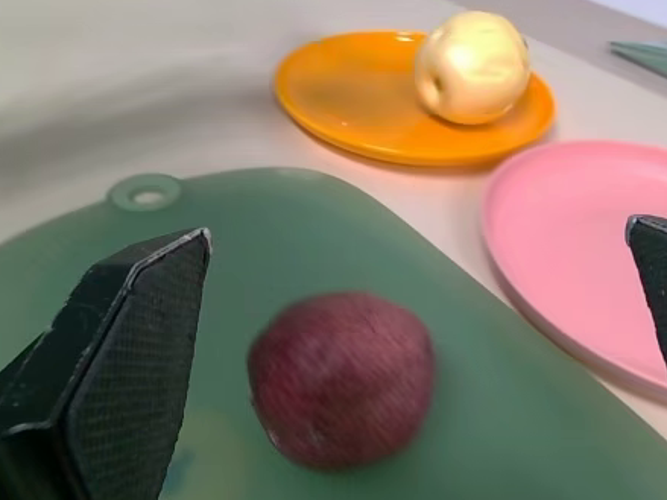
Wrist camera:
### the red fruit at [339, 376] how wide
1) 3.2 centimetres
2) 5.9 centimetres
2) 5.9 centimetres

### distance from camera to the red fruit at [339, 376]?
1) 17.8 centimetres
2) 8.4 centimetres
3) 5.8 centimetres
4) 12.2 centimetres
1) 17.8 centimetres

